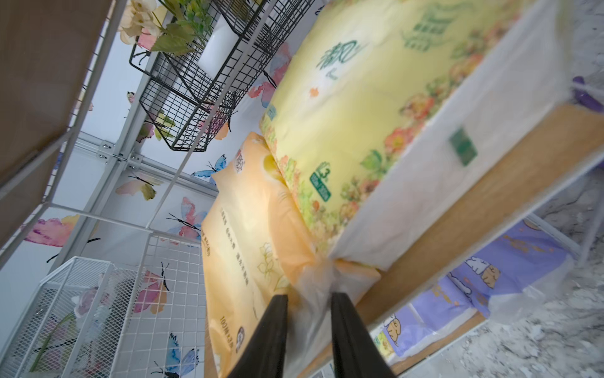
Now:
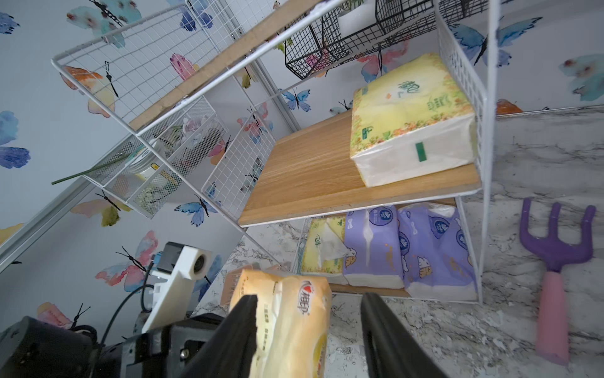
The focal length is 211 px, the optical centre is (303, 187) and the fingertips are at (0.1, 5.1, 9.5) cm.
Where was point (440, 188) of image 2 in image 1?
[541, 187]
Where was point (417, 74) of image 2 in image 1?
[337, 31]
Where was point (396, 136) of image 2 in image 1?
[403, 150]
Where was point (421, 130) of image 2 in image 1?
[456, 98]
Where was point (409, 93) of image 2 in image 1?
[348, 61]
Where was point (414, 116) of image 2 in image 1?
[403, 85]
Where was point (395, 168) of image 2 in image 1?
[424, 207]
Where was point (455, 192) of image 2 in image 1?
[574, 174]
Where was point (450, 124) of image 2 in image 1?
[517, 40]
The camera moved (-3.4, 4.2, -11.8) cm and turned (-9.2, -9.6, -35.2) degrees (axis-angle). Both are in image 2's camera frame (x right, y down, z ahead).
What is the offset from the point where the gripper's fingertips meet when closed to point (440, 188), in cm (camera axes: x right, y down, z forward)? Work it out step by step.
Same point in image 1: (541, 187)
Lens distortion: small
Corrected for the turn = (541, 187) rotated by (9.2, 9.6, 35.2) degrees = (578, 325)
Shift in x = 578 − 440 = 138 px
Pixels from centre = 578 − 303 = 275 px
Depth = (focal length × move right − pixels from centre × move ahead) / shift = (211 × (-3.4) − 275 × (-11.8)) / 138 = (-717.4 − (-3245)) / 138 = 2527.6 / 138 = 18.3 cm
Right of the camera = (x − centre x) × depth / focal length = (440 − 303) × 18.3 / 211 = 11.9 cm
Down from the camera = (y − centre y) × depth / focal length = (188 − 187) × 18.3 / 211 = 0.1 cm
Offset = (right, down, depth) − fingertips = (11.9, 0.1, 18.3) − (0.1, 5.1, 9.5) = (11.8, -5.0, 8.8) cm
Between the fingers? no
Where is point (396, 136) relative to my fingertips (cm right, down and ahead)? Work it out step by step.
Same point in image 1: (403, 150)
Lens distortion: small
Corrected for the turn = (403, 150) rotated by (9.2, 9.6, 35.2) degrees = (465, 196)
Shift in x = 465 − 396 = 69 px
Pixels from centre = 465 − 303 = 162 px
Depth = (focal length × move right − pixels from centre × move ahead) / shift = (211 × (-3.4) − 162 × (-11.8)) / 69 = (-717.4 − (-1911.6)) / 69 = 1194.2 / 69 = 17.3 cm
Right of the camera ≈ 7.6 cm
Down from the camera ≈ -3.9 cm
Offset = (right, down, depth) − fingertips = (7.6, -3.9, 17.3) − (0.1, 5.1, 9.5) = (7.5, -9.0, 7.8) cm
Between the fingers? no
